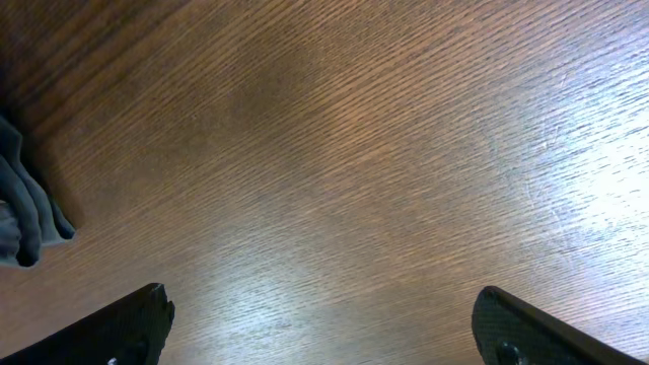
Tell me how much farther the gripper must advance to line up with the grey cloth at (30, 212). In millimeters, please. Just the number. 118
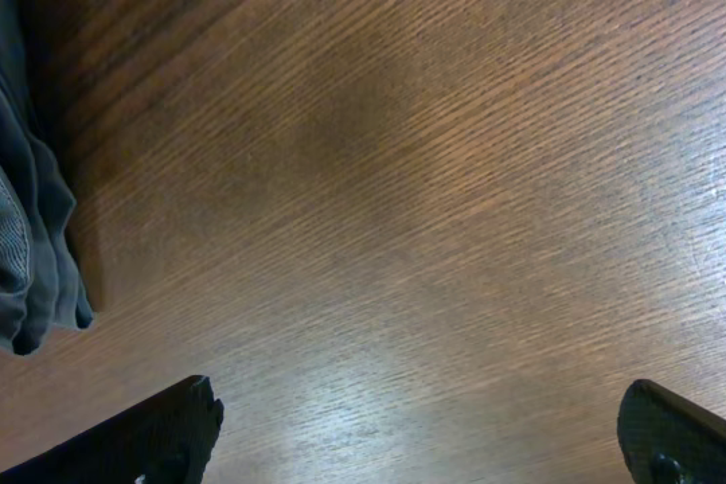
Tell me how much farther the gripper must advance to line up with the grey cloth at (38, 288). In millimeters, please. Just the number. 115
